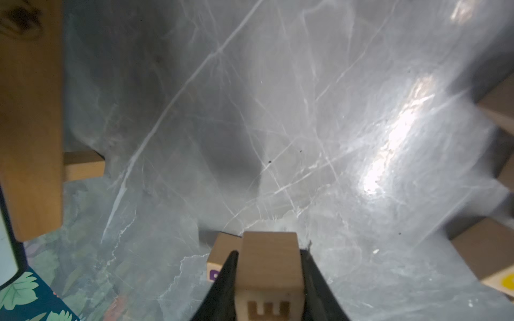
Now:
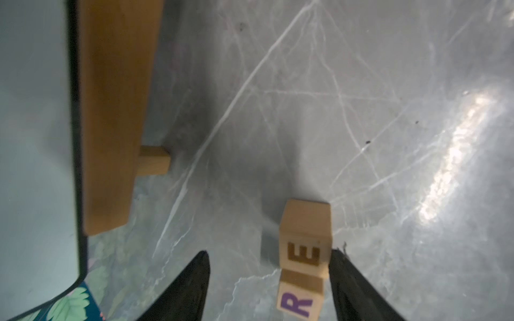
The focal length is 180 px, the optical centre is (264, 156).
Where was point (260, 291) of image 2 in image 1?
[203, 265]
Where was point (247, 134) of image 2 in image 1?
[175, 147]
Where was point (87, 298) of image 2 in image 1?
[35, 281]
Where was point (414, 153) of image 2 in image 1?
[301, 172]
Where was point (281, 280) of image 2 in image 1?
[208, 261]
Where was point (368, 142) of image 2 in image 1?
[270, 162]
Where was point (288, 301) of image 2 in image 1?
[214, 275]
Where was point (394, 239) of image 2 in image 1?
[293, 227]
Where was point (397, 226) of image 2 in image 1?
[294, 219]
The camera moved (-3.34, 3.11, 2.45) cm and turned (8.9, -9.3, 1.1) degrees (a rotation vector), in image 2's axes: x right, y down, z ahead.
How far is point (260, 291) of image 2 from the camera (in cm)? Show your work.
Match in image 1: (203, 265)
Lens distortion: small, but non-square pixels can throw off triangulation
Depth by eye ≈ 18.0 cm
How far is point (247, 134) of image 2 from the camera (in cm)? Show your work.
Match in image 1: (175, 147)
Lens distortion: small
Corrected for the turn = (175, 147) rotated by (-8.9, 9.3, -1.1) degrees = (209, 176)
Shift in y = 176 − 134 = 42 px
Pixels from centre = 176 − 156 = 20 px
Depth = (focal length × move down − pixels from centre × move ahead) ÷ shift = (180 × 3.11 − 20 × 2.45) ÷ 42 = (559.8 − 49) ÷ 42 = 510.8 ÷ 42 = 12.2 cm
